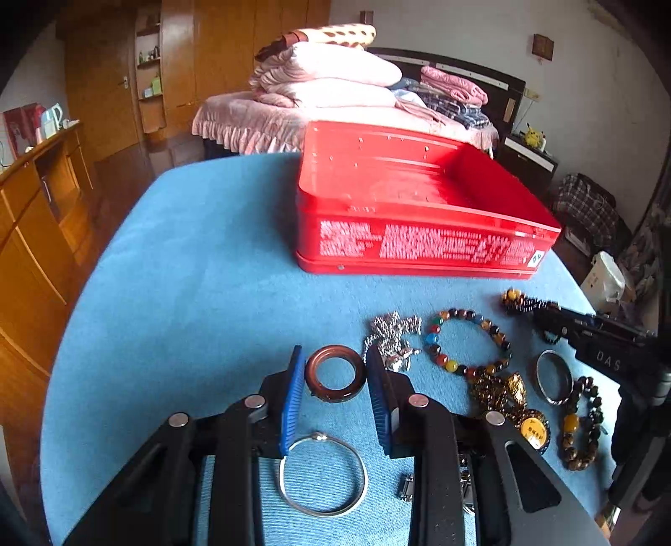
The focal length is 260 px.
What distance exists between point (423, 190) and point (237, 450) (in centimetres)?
34.8

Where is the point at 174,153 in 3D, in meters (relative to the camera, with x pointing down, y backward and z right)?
(-1.318, -1.951, -1.610)

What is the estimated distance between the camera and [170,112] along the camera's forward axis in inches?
79.67

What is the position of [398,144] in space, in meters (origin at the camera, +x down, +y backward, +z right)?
(-0.206, -0.327, 0.091)

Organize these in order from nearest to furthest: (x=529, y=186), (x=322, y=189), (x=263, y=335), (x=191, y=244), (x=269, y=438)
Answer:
(x=269, y=438) < (x=263, y=335) < (x=191, y=244) < (x=322, y=189) < (x=529, y=186)

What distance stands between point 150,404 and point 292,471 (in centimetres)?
9.7

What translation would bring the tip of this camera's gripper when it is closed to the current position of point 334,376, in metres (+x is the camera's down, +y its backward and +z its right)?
(0.019, -0.017, 0.000)

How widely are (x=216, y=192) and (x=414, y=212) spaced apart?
24.2 centimetres

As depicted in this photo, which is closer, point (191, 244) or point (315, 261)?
point (315, 261)

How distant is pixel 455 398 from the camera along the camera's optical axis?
13.9cm

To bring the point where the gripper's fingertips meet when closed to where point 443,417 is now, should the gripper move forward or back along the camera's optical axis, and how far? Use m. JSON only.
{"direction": "back", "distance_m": 0.066}

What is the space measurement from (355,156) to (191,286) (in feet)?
0.933

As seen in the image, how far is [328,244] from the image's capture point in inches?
7.05

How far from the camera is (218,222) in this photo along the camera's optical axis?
24.0 cm

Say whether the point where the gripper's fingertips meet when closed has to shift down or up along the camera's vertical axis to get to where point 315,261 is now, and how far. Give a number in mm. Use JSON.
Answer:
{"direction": "up", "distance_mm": 53}

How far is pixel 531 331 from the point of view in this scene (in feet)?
0.576

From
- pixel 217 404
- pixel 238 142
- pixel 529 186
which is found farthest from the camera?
pixel 529 186

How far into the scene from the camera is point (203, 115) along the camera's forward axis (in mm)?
1511

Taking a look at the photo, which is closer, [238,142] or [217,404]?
[217,404]

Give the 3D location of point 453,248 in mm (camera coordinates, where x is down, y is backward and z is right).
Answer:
(-29, -185, 92)

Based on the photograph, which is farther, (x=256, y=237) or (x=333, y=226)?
(x=256, y=237)

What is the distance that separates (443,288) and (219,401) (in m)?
0.184

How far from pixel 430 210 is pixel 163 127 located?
3445mm

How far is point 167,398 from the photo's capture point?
12.3 cm

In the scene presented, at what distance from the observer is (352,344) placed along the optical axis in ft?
0.534

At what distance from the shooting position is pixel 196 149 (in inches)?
79.22

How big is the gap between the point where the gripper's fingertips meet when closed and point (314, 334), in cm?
3.8
